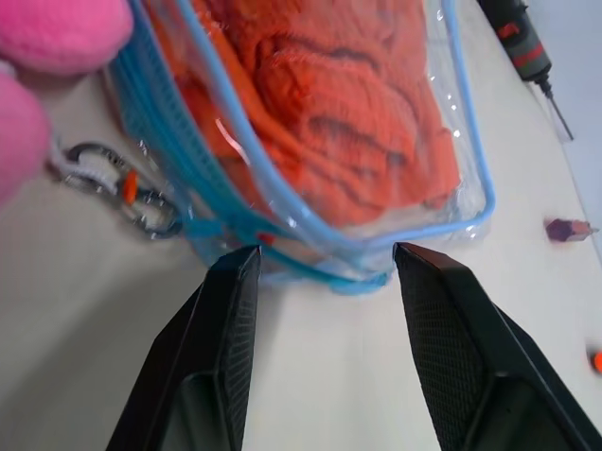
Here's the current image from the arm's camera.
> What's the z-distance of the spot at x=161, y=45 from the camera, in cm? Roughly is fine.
10 cm
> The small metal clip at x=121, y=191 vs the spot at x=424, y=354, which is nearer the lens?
The spot at x=424, y=354
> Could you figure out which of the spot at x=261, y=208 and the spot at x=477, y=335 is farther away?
The spot at x=261, y=208
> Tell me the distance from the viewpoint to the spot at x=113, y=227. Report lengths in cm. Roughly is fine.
11 cm
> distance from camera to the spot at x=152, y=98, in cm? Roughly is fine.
10 cm
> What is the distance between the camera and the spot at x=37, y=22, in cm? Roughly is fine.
8 cm
